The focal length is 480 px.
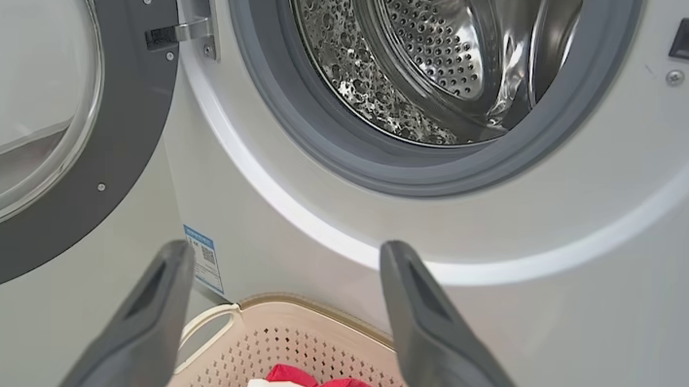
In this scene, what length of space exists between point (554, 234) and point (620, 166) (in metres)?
0.065

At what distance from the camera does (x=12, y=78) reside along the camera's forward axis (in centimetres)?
35.5

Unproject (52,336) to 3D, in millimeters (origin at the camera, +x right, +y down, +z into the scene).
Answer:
(-446, 216, 650)

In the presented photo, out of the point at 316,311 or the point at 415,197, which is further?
the point at 316,311

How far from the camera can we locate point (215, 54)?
0.483 m

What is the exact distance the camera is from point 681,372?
0.350 m

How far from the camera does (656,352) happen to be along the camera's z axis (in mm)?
353

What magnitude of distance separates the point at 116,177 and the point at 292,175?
0.579 ft

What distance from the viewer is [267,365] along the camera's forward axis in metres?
0.550

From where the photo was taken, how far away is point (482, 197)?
39.8 cm

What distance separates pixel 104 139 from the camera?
0.427m

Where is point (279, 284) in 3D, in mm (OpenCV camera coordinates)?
(-79, 110, 566)

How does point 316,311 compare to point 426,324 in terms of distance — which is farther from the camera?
point 316,311

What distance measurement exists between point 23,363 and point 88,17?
1.675 ft

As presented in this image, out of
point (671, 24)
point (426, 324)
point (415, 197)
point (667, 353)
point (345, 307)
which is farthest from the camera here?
point (345, 307)

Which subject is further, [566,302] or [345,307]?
[345,307]

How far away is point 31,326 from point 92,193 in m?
0.401

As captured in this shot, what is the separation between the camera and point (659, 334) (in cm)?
34.6

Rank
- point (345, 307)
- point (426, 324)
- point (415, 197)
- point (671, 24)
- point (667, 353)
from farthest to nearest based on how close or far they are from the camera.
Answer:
point (345, 307), point (415, 197), point (667, 353), point (671, 24), point (426, 324)

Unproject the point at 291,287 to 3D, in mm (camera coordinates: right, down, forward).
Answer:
(-63, 110, 553)

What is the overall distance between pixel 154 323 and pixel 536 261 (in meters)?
0.355

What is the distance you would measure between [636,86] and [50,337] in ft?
2.483

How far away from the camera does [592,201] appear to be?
351 millimetres
